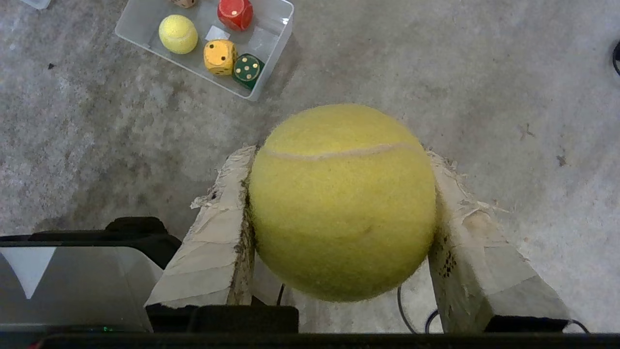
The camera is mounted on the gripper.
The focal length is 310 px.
**Question:** Moving the fuzzy yellow-green tennis ball which way, right or left, would make it less off-centre in the picture?
**Answer:** right

**Question:** In a selfie-style mirrored version of this photo, is the fuzzy yellow-green tennis ball on the left side?
**Answer:** no

